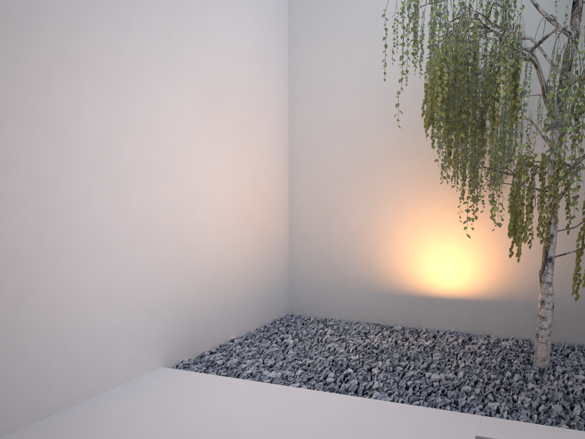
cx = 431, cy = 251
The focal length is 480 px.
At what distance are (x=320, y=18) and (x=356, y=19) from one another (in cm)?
33

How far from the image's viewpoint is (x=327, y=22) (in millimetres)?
4077

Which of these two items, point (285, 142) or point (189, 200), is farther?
point (285, 142)

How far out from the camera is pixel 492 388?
2.97 m

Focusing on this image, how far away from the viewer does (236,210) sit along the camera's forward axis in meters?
3.71

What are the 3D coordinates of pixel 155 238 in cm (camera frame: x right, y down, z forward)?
(-170, -9, 300)

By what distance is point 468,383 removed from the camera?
3.02 meters

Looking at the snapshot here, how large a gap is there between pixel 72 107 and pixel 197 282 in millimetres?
1342

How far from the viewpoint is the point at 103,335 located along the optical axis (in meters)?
2.71

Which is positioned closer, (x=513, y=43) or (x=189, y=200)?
(x=513, y=43)

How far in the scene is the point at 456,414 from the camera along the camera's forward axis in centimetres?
256

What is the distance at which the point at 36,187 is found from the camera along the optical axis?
2.31 meters

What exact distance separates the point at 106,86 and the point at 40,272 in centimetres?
104

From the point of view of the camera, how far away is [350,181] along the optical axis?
13.8ft

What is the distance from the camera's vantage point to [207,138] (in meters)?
3.36

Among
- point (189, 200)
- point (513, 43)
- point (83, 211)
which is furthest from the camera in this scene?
point (189, 200)

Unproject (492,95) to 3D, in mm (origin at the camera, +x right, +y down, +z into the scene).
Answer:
(294, -741, 2279)

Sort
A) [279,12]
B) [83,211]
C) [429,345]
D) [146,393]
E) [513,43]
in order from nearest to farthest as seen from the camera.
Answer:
[513,43], [83,211], [146,393], [429,345], [279,12]

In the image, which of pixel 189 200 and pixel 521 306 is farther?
pixel 521 306

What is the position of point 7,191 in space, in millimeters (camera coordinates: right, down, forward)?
(-1926, -275, 2193)

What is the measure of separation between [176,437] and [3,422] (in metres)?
0.80

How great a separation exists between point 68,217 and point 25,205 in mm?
211

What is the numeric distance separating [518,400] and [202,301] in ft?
7.54
